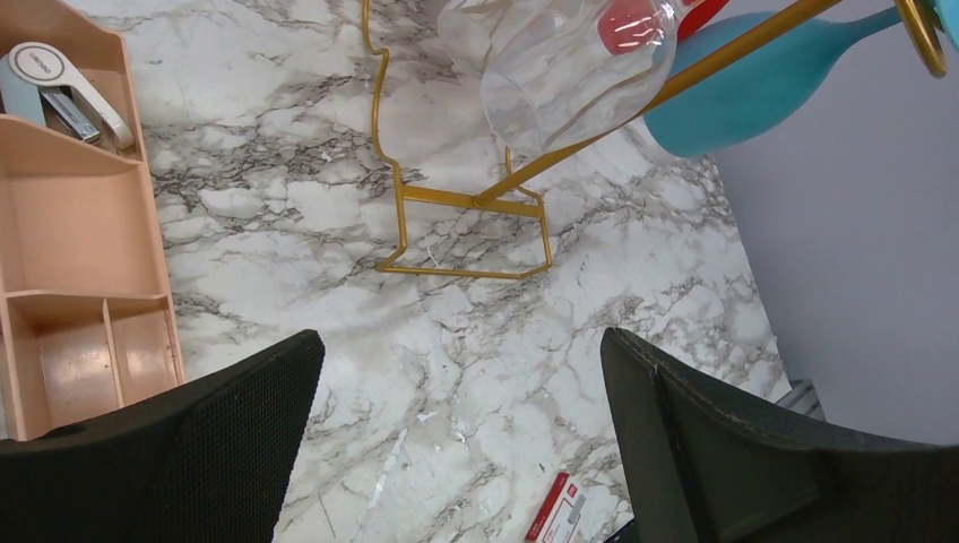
Suppose a robot drags the peach organiser at [91, 359] a little to the left. Relative to the image, is that away from the centre or toward the centre?
Away from the centre
If I widen the canvas only on the side where the red-and-white pack at [558, 509] lies relative to the gripper, do I extend the left or right edge?
Right
